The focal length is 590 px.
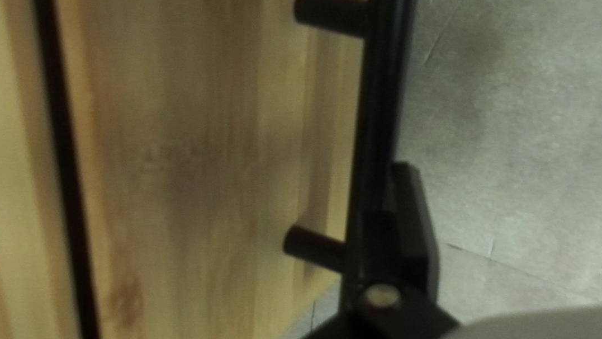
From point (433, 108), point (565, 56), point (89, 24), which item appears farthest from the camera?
point (433, 108)

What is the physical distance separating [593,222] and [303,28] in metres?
0.142

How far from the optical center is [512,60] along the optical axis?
22.2 centimetres

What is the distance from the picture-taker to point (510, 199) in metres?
0.241

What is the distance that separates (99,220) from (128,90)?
0.028m

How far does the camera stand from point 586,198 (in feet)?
0.736

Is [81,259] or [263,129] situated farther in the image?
[263,129]

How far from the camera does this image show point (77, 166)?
12.3 cm

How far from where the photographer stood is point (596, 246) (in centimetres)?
22.8

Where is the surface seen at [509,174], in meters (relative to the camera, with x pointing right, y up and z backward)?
(0.084, -0.002, -0.238)

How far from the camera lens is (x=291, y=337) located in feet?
1.098

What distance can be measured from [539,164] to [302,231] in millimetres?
104

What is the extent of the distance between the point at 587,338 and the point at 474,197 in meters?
0.176

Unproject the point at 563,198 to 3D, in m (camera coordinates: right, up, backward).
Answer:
(0.103, -0.012, -0.229)

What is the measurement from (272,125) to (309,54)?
23 mm

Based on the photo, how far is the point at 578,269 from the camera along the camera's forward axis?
0.236 m

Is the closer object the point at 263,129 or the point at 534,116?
the point at 263,129

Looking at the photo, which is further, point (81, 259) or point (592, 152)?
point (592, 152)

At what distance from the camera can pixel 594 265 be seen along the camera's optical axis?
0.231 meters

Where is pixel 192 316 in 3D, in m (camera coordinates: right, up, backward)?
(-0.029, -0.039, -0.164)

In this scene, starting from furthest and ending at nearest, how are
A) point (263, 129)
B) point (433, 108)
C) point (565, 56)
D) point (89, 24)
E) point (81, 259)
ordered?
point (433, 108)
point (565, 56)
point (263, 129)
point (81, 259)
point (89, 24)

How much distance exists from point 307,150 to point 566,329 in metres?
0.112

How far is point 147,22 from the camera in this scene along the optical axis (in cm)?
12.1
